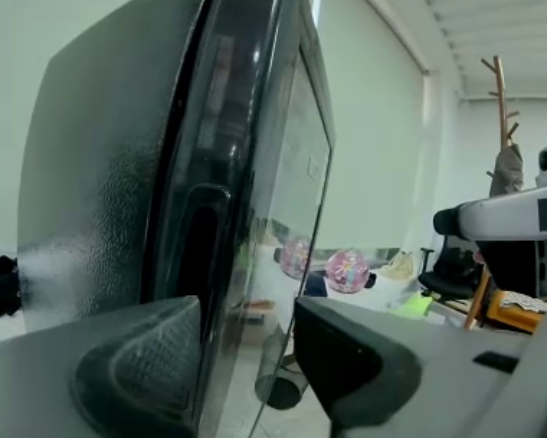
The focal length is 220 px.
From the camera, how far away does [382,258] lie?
2198 mm

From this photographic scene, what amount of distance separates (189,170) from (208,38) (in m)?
0.068

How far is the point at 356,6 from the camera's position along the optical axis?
3.674 ft

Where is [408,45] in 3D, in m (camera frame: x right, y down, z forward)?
(1.387, -1.626, 1.583)

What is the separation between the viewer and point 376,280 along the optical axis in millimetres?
1520

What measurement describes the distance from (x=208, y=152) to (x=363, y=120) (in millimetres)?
1544

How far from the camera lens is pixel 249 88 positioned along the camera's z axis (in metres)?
0.086

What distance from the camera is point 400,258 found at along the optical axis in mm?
1860

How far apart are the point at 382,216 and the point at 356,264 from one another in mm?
637

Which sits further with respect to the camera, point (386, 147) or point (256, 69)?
point (386, 147)

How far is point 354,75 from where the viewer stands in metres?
1.216

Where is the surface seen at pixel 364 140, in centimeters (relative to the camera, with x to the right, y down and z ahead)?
(63.5, -51.9, 138.9)

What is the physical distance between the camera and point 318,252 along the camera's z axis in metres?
1.362

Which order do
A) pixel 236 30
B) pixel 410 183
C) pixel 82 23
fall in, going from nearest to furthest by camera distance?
pixel 236 30 → pixel 82 23 → pixel 410 183

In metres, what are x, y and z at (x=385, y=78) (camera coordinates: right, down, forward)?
(0.918, -1.072, 1.435)

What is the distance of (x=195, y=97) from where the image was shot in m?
0.086

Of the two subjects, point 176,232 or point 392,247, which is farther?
point 392,247

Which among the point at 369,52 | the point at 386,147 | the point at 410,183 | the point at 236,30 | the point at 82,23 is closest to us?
the point at 236,30

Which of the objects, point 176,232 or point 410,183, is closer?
point 176,232

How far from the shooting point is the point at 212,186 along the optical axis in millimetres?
92

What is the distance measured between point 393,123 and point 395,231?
959mm

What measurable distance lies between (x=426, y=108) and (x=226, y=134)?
9.126 ft

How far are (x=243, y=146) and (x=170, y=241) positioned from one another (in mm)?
55
